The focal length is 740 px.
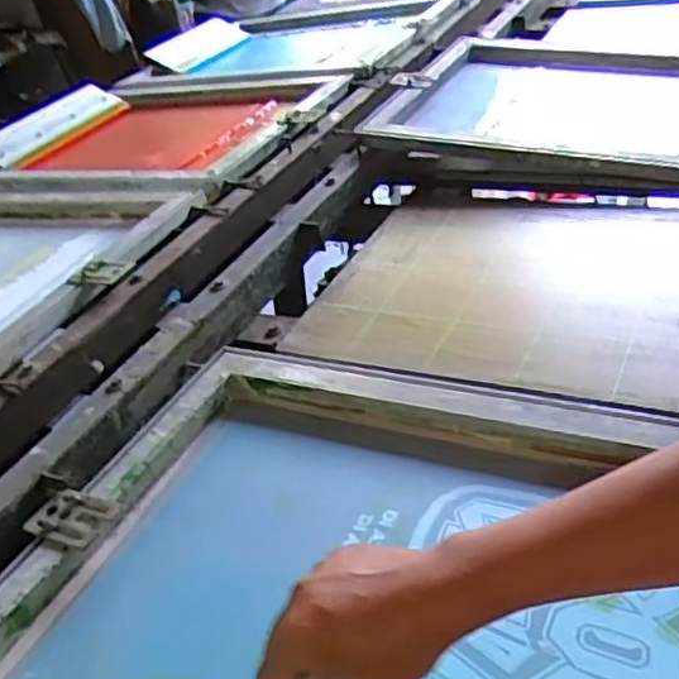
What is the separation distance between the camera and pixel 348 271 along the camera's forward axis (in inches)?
38.94

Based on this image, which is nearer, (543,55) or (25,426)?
(25,426)

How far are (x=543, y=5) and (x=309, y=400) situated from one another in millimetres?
1508

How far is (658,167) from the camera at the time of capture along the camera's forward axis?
965mm

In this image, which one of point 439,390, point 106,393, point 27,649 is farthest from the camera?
point 106,393

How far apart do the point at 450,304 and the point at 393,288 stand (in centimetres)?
8.4

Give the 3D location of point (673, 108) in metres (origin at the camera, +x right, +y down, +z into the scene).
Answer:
(0.620, -0.430, 1.324)

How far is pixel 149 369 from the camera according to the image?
821 mm

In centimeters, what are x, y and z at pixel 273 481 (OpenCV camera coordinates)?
(-5.9, 13.2, 70.2)

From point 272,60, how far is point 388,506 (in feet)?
4.743

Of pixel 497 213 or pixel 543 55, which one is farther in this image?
pixel 543 55

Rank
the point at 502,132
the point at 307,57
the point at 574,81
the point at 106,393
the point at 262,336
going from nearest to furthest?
the point at 106,393, the point at 262,336, the point at 502,132, the point at 574,81, the point at 307,57

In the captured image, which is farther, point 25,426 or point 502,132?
point 502,132

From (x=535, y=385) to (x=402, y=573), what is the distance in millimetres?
379

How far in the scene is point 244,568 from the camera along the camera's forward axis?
62.6 cm

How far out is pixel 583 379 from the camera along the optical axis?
28.44 inches

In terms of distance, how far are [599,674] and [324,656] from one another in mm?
220

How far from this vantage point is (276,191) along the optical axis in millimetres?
1223

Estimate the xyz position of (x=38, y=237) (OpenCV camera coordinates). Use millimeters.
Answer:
(-457, -158, 1214)

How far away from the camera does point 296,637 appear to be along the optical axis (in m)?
0.390

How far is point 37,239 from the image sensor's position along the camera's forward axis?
3.934 ft

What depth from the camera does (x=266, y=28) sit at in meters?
2.021

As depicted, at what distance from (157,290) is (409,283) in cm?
32.9
